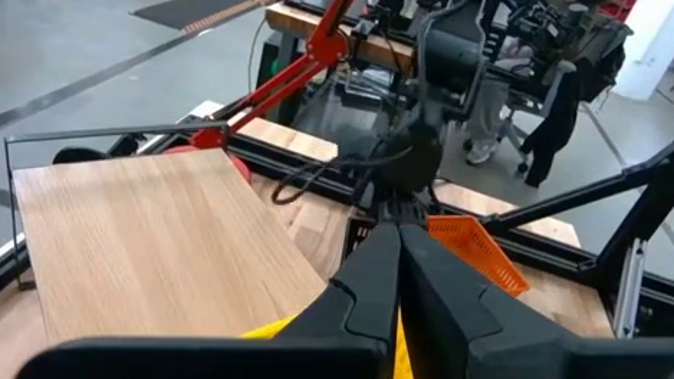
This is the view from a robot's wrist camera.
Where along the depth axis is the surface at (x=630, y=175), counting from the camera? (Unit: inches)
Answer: 25.4
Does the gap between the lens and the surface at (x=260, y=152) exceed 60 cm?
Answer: Yes
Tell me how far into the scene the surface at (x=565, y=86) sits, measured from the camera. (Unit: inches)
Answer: 90.2
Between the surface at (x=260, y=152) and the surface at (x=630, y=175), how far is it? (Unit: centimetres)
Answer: 57.7
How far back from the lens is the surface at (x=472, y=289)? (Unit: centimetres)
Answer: 7.1
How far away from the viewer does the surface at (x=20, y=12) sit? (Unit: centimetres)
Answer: 312.3
